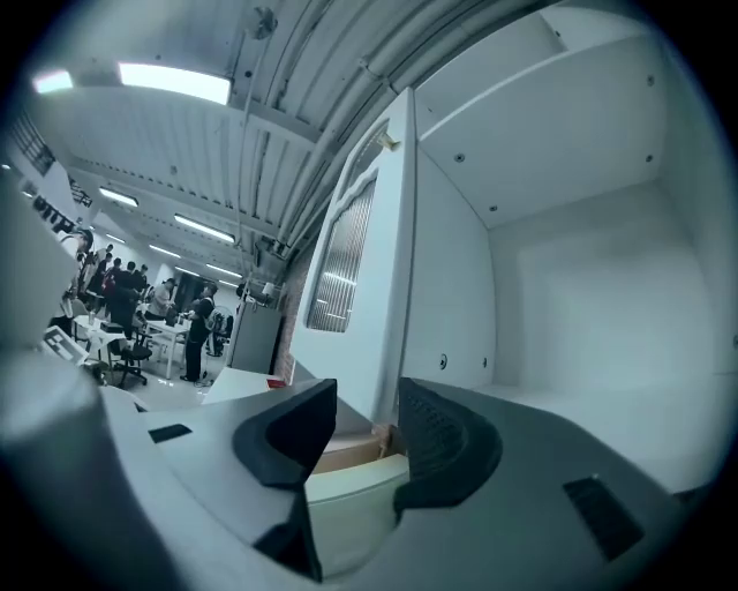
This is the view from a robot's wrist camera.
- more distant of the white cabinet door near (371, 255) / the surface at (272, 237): surface at (272, 237)
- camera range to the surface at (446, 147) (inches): 7
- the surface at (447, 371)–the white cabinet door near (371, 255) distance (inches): 5
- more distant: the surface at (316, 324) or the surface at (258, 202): surface at (258, 202)
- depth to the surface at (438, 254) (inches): 7
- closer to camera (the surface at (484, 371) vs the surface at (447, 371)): surface at (447, 371)
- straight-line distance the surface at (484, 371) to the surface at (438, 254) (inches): 7
